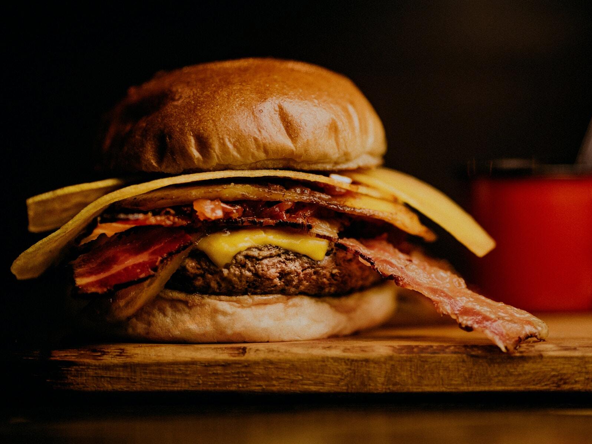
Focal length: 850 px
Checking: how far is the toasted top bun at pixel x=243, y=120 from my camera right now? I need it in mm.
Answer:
324 mm
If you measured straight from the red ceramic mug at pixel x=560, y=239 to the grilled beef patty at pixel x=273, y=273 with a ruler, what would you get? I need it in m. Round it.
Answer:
0.16 m
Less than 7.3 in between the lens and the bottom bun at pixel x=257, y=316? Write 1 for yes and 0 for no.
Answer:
0
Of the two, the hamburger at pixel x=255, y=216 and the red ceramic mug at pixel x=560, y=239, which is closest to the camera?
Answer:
the hamburger
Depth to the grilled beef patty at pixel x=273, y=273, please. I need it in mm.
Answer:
324 mm
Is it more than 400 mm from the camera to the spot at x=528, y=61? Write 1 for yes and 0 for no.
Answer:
1
